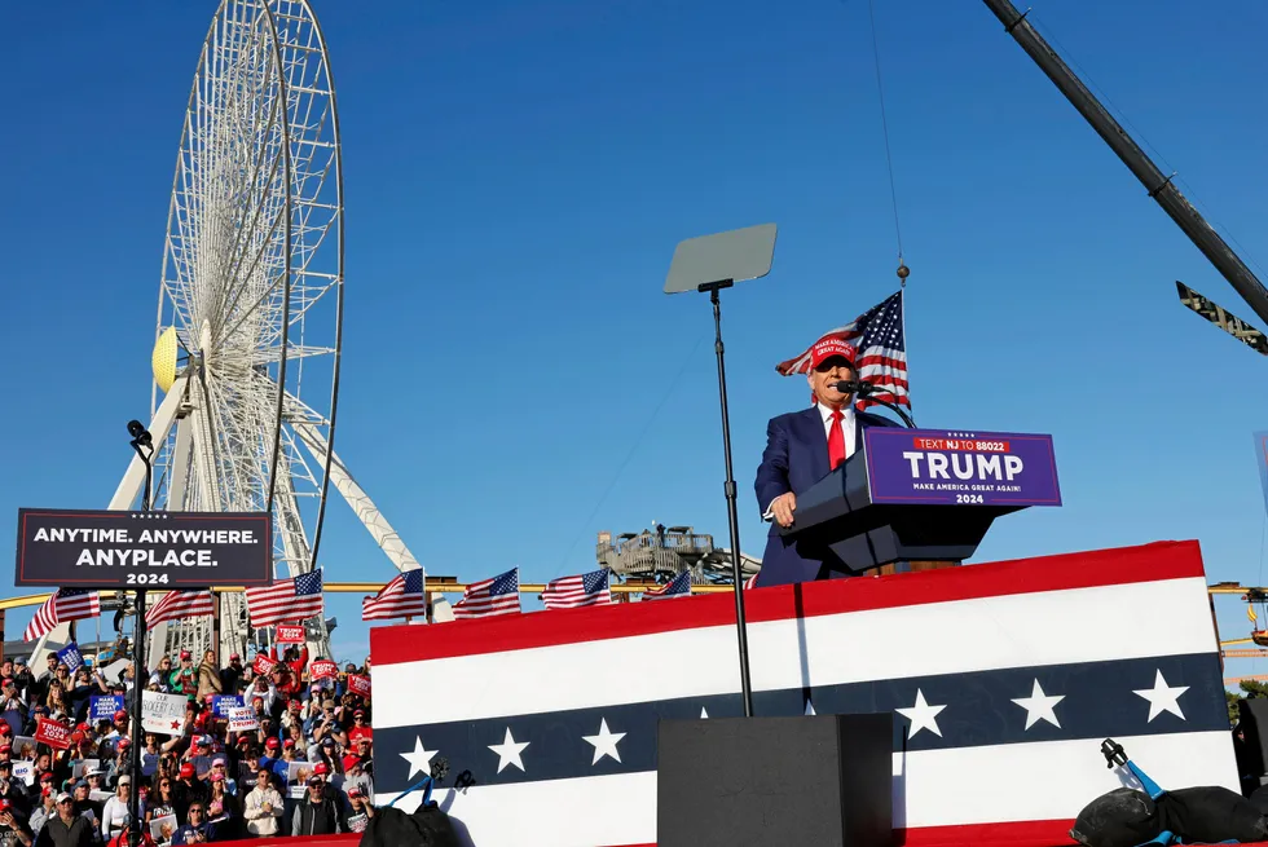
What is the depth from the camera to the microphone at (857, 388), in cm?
612.5
